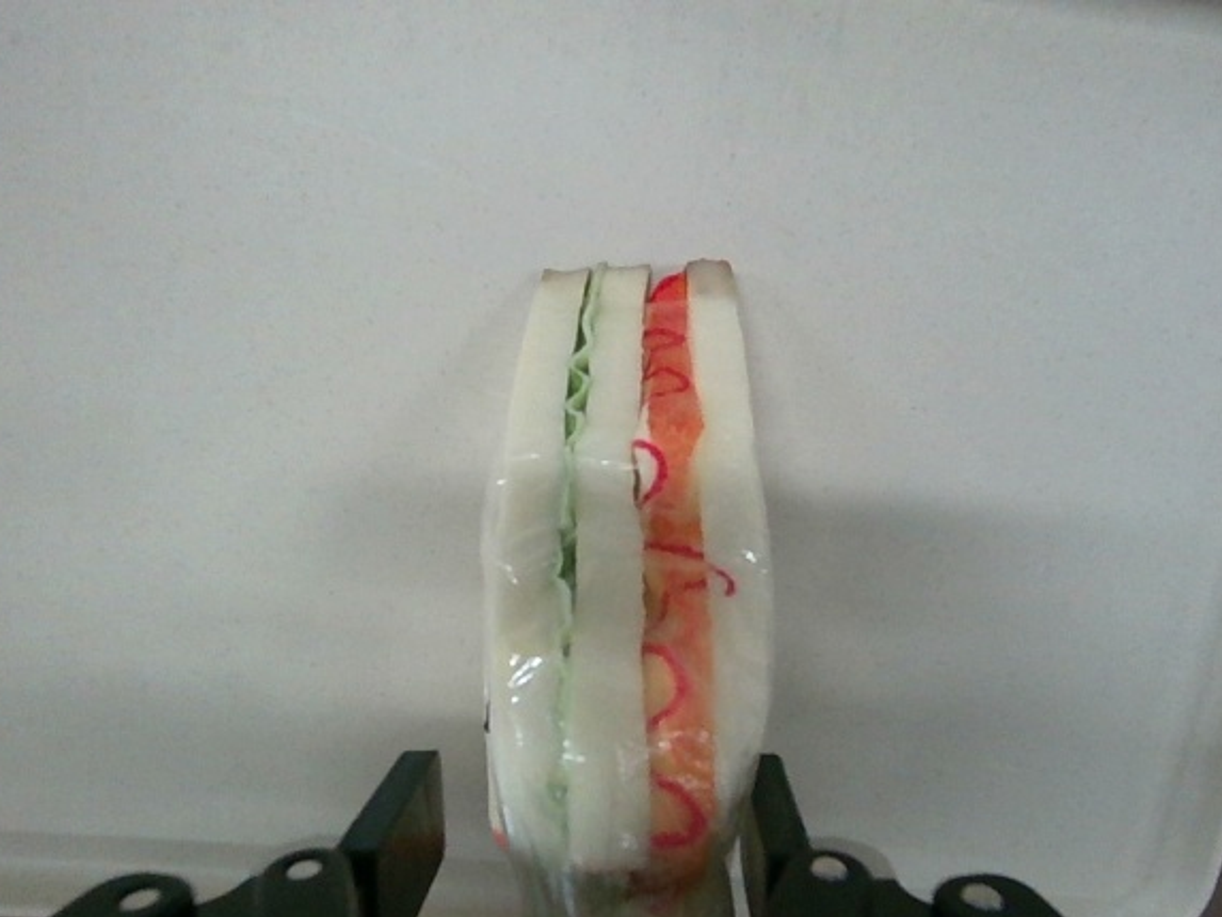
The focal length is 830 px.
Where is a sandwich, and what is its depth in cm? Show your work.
Position in the image: (630, 596)
Edge pixels: (485, 641), (770, 641)
Span in pixels = 770 − 485 = 285 px
Actual span ≈ 5.1 cm
Distance = focal length × actual span / span in pixels = 830 × 5.1 / 285 = 14.9 cm
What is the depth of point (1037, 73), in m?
0.196
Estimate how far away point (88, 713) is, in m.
0.221
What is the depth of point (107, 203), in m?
0.192
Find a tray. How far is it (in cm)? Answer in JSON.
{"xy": [291, 318], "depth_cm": 20.1}
